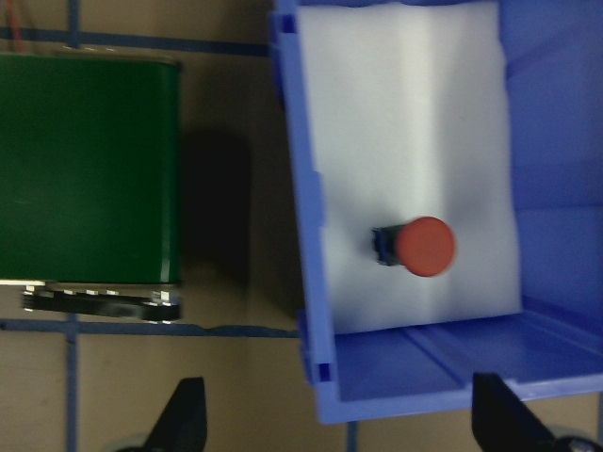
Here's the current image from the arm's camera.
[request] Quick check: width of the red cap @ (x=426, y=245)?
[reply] 4.1 cm
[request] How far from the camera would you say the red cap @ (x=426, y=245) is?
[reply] 30.2 cm
